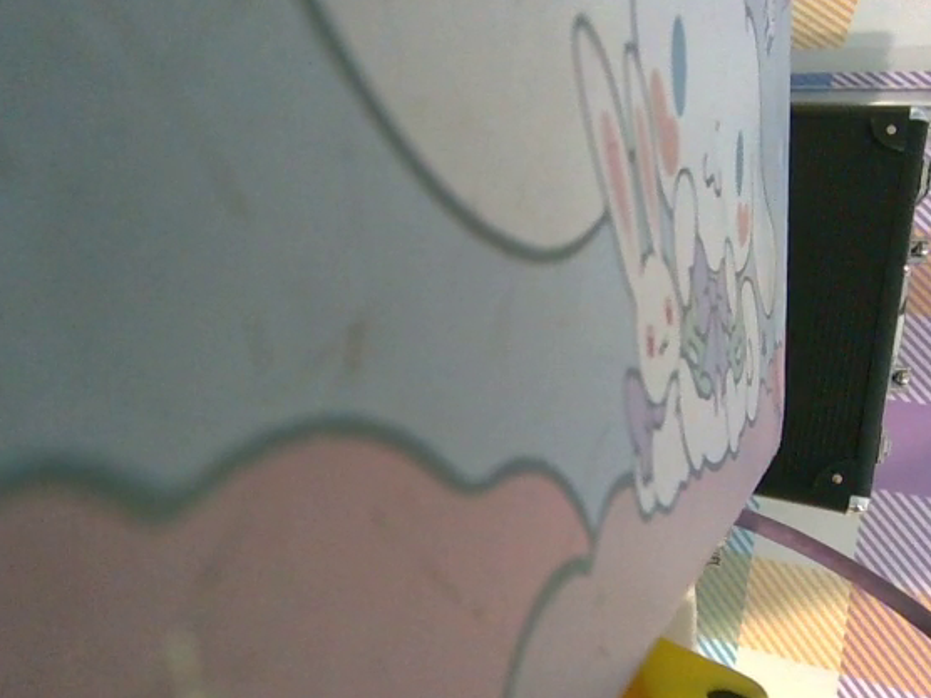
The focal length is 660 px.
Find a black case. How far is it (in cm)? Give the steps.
Pixel: (844, 288)
Edge pixels: (827, 510), (864, 107)
Span in pixels = sqrt((864 - 827)**2 + (510 - 107)**2) = 405 px
Physical span ~ 29.3 cm
Depth = focal length * physical span / span in pixels = 660 * 29.3 / 405 = 47.7 cm
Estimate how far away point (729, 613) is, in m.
0.64
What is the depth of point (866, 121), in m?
0.47
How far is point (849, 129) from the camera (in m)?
0.48
